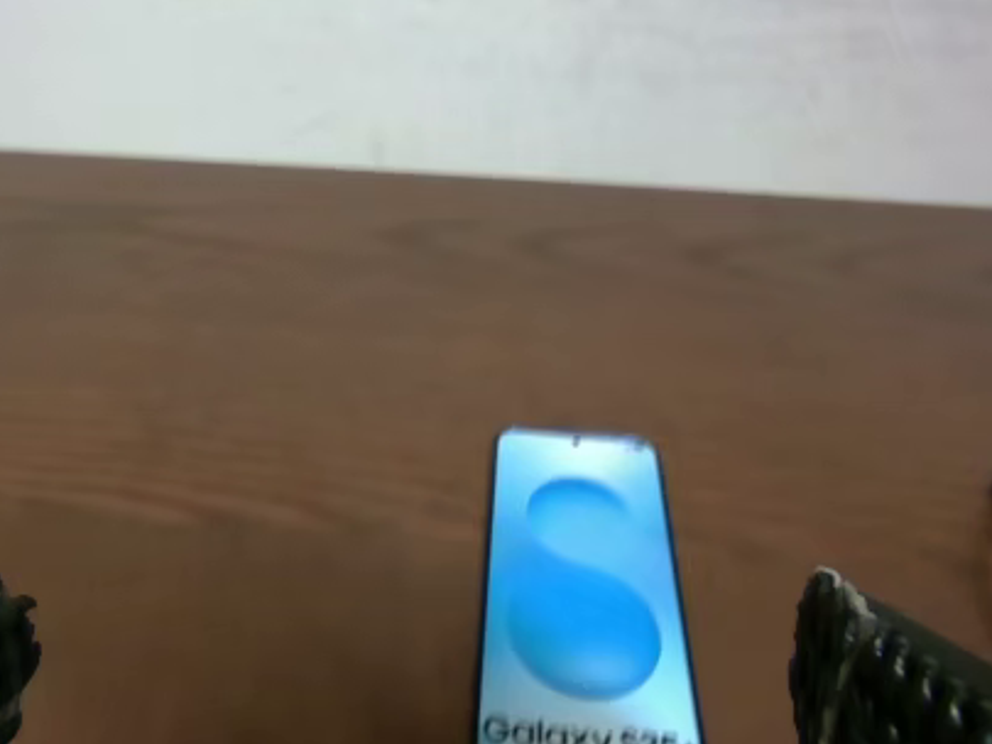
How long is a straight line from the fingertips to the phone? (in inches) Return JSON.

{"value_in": 8.7}

